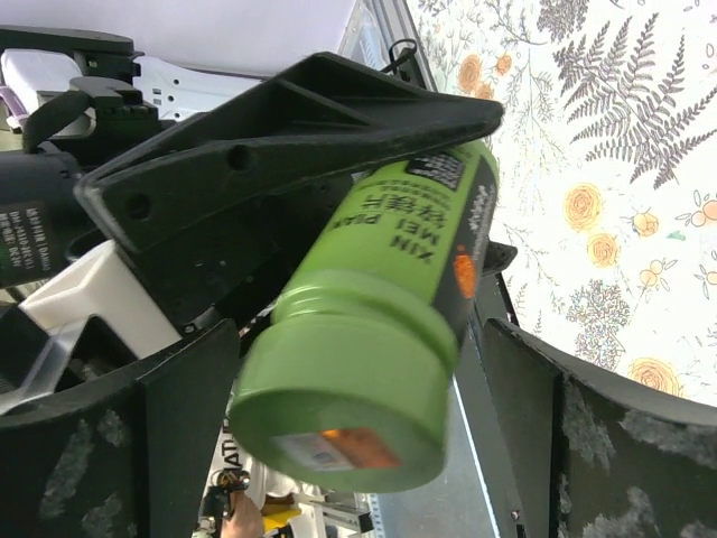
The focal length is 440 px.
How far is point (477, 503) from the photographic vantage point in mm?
507

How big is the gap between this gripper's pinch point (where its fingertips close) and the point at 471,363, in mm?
387

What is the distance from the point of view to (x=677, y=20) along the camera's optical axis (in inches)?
11.35

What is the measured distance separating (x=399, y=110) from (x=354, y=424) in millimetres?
105

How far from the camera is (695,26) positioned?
0.279m

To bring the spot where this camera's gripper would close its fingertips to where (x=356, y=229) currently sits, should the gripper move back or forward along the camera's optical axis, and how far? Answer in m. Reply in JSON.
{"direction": "back", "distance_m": 0.035}

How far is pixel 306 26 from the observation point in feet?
2.511

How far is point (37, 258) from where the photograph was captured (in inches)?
7.17

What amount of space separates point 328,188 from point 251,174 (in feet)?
0.206

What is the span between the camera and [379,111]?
15.0cm

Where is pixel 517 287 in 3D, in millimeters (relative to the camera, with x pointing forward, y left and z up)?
(437, -154, -14)

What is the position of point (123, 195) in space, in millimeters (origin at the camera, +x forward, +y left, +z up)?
(122, 67, 22)

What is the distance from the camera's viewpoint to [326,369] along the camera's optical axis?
84 mm

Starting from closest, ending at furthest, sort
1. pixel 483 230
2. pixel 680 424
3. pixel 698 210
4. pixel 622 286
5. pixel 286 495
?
pixel 680 424
pixel 483 230
pixel 698 210
pixel 622 286
pixel 286 495

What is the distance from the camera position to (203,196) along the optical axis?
0.133 meters

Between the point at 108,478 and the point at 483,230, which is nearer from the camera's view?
the point at 108,478

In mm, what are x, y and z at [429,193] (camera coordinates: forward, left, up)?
(124, -19, 23)

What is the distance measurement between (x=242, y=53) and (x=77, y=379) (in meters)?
0.788

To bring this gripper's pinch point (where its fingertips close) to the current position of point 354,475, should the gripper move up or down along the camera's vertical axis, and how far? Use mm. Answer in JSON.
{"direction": "down", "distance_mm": 28}

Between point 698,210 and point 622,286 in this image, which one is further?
point 622,286

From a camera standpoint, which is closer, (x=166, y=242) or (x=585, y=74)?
(x=166, y=242)

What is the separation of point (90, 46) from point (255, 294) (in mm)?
391

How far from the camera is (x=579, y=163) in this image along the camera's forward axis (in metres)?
0.362

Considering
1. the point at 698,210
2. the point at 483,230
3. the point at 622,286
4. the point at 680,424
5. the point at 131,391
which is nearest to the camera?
the point at 680,424

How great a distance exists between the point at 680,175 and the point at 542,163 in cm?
12.3

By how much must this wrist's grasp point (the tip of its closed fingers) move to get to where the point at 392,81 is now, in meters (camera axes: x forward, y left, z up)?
(0.005, -0.012, 0.087)

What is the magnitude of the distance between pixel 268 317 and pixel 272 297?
0.045 feet
